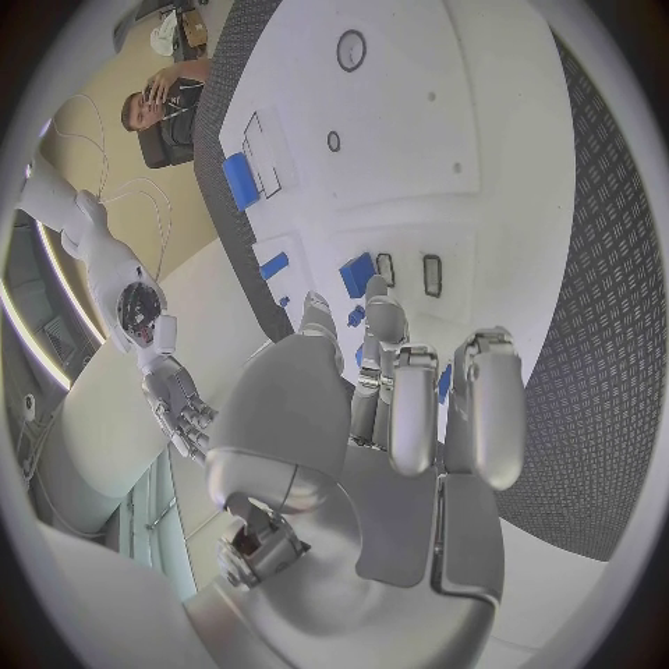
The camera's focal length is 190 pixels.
Q: Camera-wise, point (329,133) or point (187,289), which is closer?
A: point (329,133)
Q: Estimate the true distance between point (329,133) and point (473,286).
A: 12 centimeters
Q: Looking at this photo, what's the depth of point (193,344)?
A: 123 centimeters
Q: Camera distance of point (213,243)?
A: 114 centimeters
Q: Point (300,140) — depth?
A: 12 centimeters
Q: How long would a straight line from point (213,243) to point (187,289) be?
A: 33 centimeters
